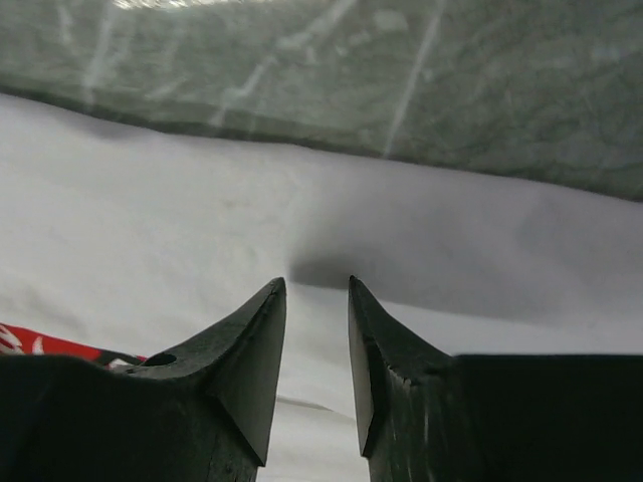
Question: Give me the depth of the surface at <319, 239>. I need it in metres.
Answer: 0.154 m.

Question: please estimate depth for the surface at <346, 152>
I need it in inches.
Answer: 5.3 in.

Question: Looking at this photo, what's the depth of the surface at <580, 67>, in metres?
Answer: 0.109 m.

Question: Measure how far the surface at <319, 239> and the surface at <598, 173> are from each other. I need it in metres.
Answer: 0.096 m.

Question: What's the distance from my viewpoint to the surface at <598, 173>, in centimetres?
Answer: 12.2 cm.

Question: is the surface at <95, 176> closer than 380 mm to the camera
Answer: Yes.

